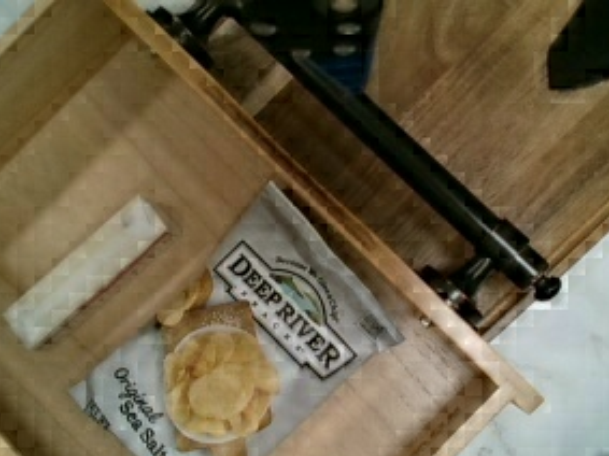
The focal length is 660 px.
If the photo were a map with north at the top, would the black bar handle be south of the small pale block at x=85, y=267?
no
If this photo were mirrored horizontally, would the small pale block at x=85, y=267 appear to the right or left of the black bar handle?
right
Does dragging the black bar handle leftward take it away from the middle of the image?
no
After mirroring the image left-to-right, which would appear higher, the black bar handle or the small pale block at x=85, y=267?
the black bar handle
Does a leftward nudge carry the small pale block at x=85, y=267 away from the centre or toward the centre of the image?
away from the centre
